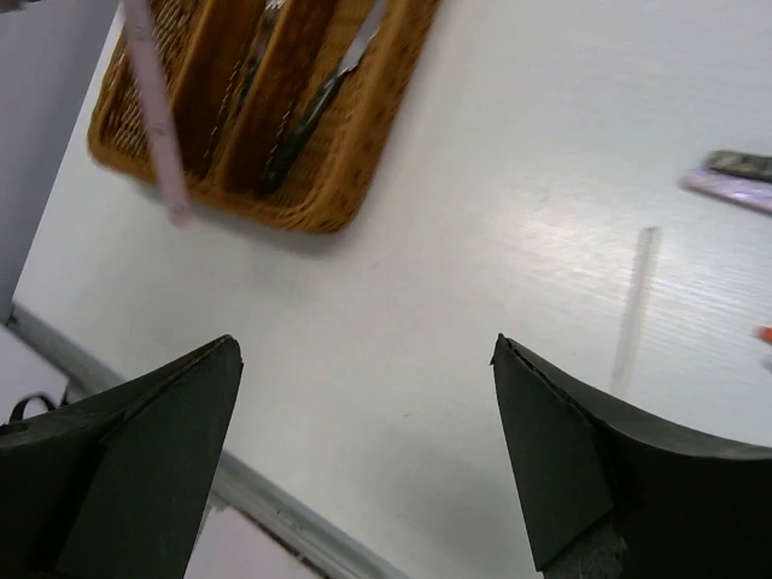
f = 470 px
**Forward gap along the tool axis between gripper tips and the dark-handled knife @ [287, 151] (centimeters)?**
27.2 centimeters

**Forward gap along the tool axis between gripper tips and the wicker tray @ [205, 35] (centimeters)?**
36.0 centimeters

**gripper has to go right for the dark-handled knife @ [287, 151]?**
no

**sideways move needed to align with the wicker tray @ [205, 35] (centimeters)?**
15.7 centimeters to the left

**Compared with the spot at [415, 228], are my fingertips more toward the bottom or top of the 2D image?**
bottom

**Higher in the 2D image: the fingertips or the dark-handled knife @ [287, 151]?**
the dark-handled knife @ [287, 151]

